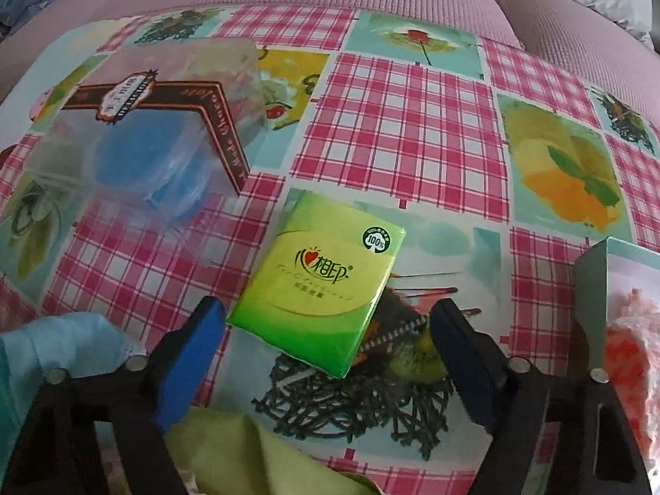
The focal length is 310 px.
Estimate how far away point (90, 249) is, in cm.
14.2
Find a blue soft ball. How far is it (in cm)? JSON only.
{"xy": [152, 162], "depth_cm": 10.6}
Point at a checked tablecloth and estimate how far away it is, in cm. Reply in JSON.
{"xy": [410, 122], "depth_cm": 18.1}
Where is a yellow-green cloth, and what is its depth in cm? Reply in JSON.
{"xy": [279, 466], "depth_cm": 8.5}
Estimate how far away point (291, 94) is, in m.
0.20
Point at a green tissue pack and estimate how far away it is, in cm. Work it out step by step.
Location: (319, 284)
Endpoints: (266, 251), (376, 307)
Size in pixels = √((376 − 266)² + (307 − 251)²) = 123 px
Actual size ≈ 4.6 cm
Depth = focal length × actual size / size in pixels = 310 × 4.6 / 123 = 11.6 cm
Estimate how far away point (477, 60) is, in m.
0.22
